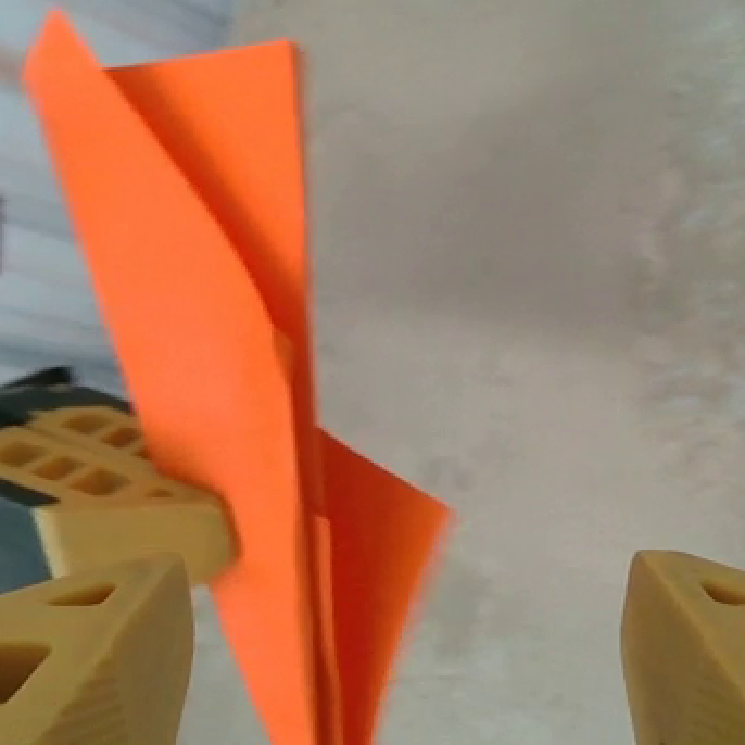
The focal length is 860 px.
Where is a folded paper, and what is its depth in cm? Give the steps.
Position in the image: (218, 379)
Edge pixels: (161, 62), (377, 723)
Apparent size = sqrt((377 - 161)**2 + (723 - 62)**2) = 695 px
True size ~ 15.8 cm
Depth = focal length * true size / apparent size = 860 * 15.8 / 695 = 19.6 cm
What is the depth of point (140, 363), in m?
0.197
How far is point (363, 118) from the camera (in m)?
0.530
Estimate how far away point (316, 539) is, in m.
0.185
